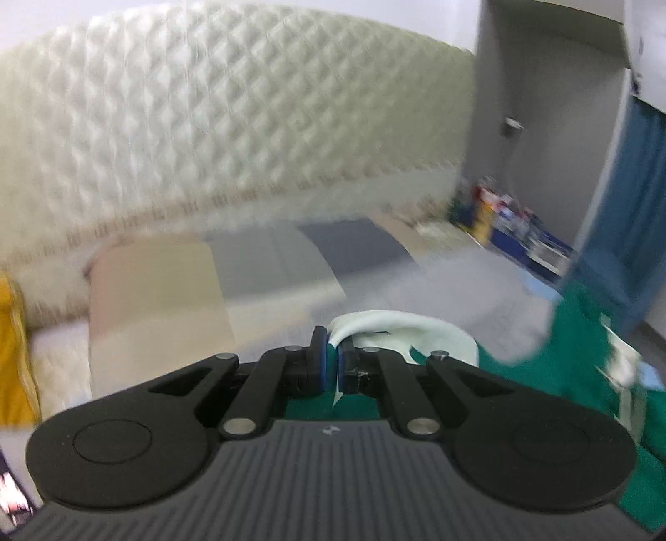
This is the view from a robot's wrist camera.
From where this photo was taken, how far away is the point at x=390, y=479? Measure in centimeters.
Approximately 4.6 centimetres.

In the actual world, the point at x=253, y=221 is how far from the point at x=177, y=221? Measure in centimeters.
Approximately 15.0 centimetres.

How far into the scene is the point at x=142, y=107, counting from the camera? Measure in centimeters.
Approximately 38.0 centimetres.

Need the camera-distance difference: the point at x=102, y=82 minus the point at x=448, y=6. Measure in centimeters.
Approximately -35.8 centimetres.

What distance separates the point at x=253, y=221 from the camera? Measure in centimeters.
Approximately 59.0 centimetres.

